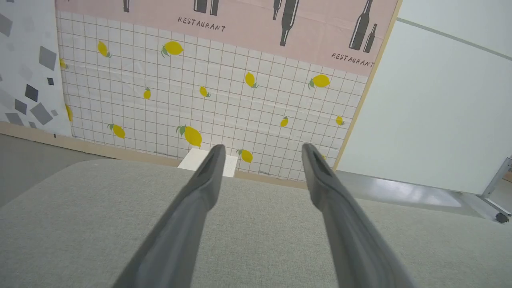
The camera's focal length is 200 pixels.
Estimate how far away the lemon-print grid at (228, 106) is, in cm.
86.4
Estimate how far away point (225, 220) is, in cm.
29.3
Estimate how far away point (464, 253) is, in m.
0.32
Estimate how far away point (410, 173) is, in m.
1.18
